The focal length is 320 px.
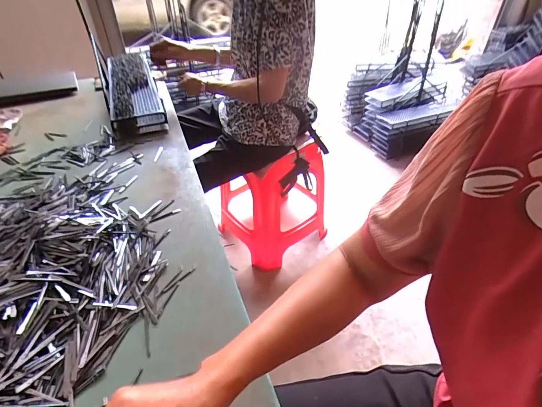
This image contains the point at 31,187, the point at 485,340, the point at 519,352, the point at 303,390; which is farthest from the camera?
the point at 31,187

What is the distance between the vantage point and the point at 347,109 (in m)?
2.458

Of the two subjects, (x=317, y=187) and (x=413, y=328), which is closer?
(x=413, y=328)

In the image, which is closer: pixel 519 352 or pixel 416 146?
pixel 519 352

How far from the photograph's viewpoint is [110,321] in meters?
0.477

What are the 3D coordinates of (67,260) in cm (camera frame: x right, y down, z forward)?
(-33.3, 9.4, 52.9)

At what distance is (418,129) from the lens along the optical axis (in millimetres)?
1999

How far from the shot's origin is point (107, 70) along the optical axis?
4.014 feet

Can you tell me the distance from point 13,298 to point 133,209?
0.894 ft

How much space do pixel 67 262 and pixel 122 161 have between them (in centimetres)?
38.1

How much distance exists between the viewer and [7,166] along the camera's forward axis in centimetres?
84.2

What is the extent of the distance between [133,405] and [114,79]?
1171mm

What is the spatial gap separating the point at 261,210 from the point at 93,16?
1771 mm

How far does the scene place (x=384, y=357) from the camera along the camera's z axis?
107.9 cm

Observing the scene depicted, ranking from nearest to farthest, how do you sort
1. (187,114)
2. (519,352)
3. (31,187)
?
(519,352) → (31,187) → (187,114)

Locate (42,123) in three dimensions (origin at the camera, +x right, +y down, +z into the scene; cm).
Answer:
(-73.1, -25.5, 103.4)

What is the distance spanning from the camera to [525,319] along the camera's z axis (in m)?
0.218

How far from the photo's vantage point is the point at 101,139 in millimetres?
971

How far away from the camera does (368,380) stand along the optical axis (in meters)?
0.459

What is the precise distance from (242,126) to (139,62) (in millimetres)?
589

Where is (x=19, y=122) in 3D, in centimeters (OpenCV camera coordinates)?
(-81.3, -26.1, 104.4)

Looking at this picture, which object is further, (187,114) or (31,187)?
(187,114)

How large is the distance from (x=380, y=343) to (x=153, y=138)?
0.982 m
